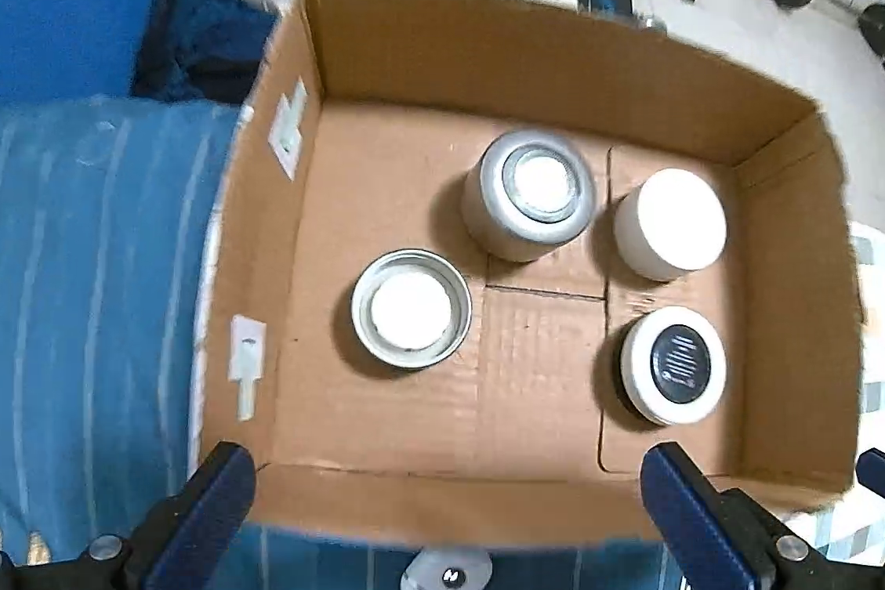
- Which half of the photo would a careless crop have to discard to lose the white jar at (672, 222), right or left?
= right
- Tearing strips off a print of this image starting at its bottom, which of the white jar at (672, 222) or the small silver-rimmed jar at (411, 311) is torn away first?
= the small silver-rimmed jar
